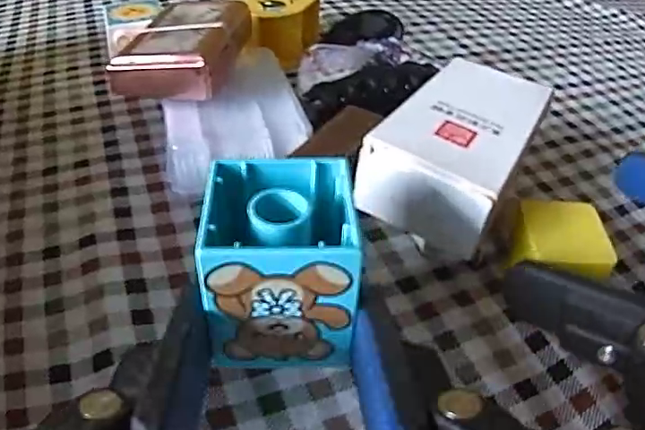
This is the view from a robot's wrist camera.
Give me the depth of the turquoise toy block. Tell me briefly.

It's 111 millimetres away.

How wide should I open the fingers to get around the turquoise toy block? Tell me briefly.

I'd put it at 31 millimetres.

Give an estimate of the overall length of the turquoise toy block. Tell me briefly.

close to 46 millimetres

